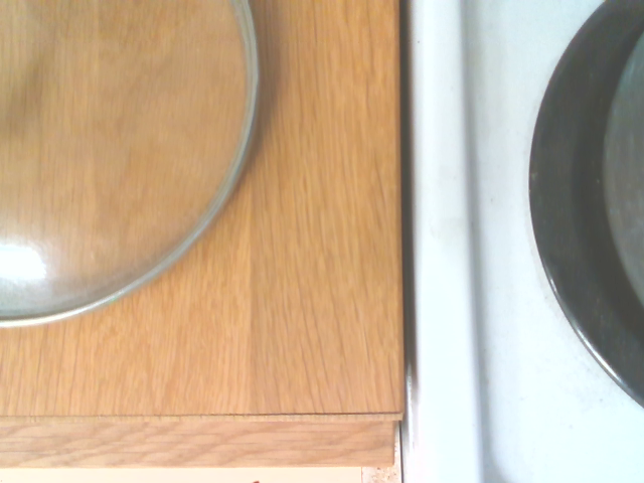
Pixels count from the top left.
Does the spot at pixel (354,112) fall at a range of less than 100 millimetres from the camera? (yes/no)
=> no
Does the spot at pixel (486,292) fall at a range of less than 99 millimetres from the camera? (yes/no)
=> no
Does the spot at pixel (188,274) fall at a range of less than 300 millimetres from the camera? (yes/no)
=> yes
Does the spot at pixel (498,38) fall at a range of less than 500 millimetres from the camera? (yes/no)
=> yes
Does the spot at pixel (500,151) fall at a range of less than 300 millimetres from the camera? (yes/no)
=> yes
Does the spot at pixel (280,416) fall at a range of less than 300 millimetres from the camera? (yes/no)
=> yes
